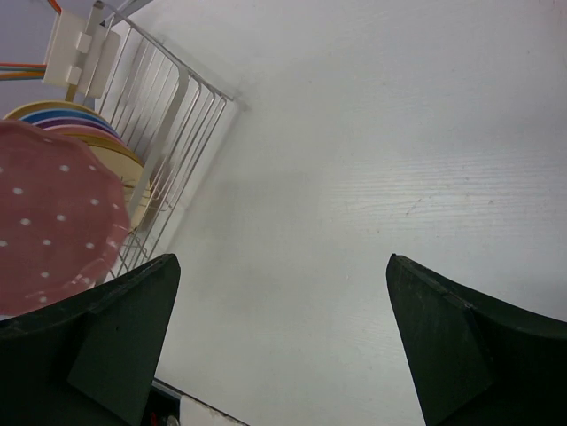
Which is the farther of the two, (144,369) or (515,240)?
(515,240)

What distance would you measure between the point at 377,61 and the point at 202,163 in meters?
0.299

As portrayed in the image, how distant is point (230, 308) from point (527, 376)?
463 mm

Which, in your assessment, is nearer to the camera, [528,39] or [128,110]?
[528,39]

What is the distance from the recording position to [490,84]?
30.9 centimetres

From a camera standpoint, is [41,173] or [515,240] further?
[41,173]

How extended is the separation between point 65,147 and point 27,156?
0.106ft

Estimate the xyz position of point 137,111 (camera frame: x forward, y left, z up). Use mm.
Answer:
(660, 271, 190)

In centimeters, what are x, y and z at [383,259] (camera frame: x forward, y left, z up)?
(36.4, -10.7, -5.0)

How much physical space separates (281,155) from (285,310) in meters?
0.196

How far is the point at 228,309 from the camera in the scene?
50.1cm

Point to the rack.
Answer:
(173, 124)

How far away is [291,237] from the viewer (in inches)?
17.19

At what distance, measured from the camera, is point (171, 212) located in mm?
588

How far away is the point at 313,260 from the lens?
417 millimetres

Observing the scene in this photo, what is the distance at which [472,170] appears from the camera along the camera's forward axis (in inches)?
12.42

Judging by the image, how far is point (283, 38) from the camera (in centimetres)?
45.8

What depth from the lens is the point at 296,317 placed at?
42.8 cm
